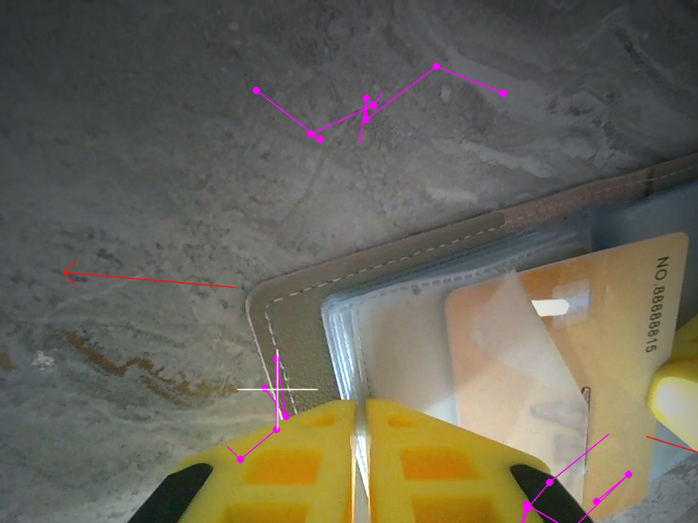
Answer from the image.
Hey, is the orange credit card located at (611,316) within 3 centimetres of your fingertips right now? Nope
